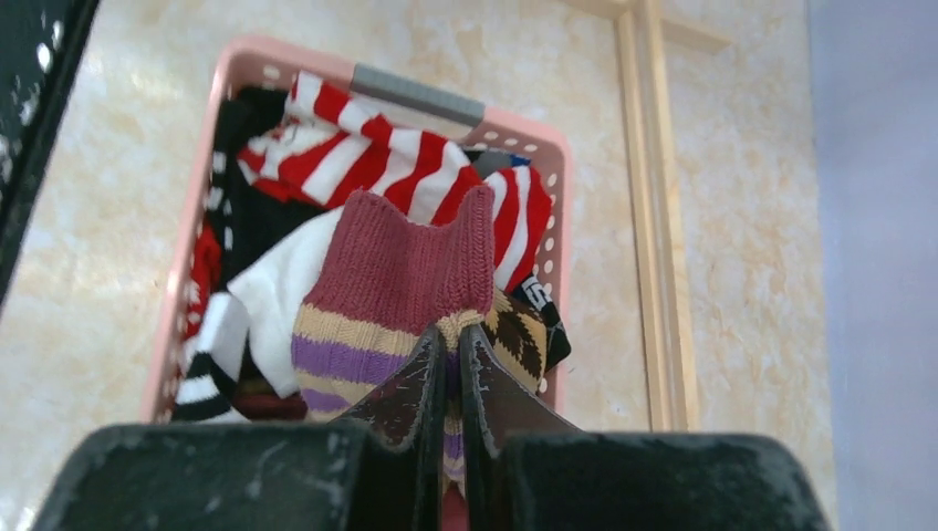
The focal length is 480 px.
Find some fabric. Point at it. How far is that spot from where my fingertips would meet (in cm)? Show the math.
Where the fingertips would meet: at (456, 335), depth ≈ 14.9 cm
Fabric: at (529, 292), depth ≈ 29.5 cm
Forward = object depth − fingertip depth = 29.5 − 14.9 = 14.6 cm
Right of the fingertips ≈ 4.1 cm
Down from the fingertips ≈ -0.6 cm
Straight-line distance = √(forward² + right² + down²) = √(14.6² + 4.1² + (-0.6)²) = 15.2 cm
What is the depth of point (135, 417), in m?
0.26
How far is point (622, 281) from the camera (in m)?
0.42
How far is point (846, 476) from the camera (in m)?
0.50
